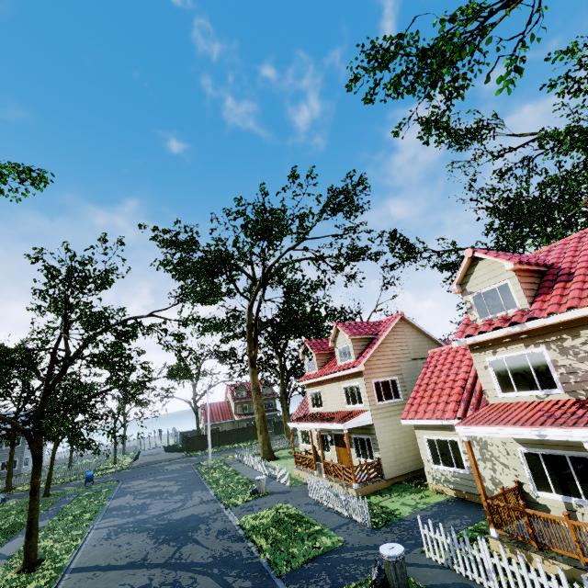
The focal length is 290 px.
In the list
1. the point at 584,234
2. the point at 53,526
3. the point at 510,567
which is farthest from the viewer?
the point at 53,526

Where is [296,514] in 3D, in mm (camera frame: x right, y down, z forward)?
(110, 10569, 14062)

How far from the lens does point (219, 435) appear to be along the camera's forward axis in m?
46.0

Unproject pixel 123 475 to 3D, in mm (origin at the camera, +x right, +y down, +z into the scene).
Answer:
(-19039, 20271, 32844)

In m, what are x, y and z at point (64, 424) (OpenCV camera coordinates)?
(-9.02, 5.15, 11.56)

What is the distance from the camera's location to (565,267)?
10055 mm

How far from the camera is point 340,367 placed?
19406 millimetres

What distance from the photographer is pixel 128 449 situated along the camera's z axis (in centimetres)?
5772

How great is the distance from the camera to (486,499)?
9.10 metres

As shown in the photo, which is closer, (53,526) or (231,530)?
(231,530)

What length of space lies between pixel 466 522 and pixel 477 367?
5550 millimetres

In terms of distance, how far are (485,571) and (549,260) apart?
10480 mm

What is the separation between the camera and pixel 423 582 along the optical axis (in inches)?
316

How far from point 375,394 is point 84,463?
5490 cm

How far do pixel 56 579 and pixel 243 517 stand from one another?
24.5 ft

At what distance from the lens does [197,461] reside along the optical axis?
34.8 metres

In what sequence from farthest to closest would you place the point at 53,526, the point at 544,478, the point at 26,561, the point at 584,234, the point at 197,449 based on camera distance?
1. the point at 197,449
2. the point at 53,526
3. the point at 26,561
4. the point at 584,234
5. the point at 544,478

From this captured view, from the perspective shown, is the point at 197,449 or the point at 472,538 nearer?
the point at 472,538

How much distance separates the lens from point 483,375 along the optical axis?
11000 mm

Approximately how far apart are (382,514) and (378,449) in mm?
3827

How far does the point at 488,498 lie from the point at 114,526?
18.9 meters

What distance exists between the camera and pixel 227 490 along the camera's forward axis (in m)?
20.1

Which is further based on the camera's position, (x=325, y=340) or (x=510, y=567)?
(x=325, y=340)
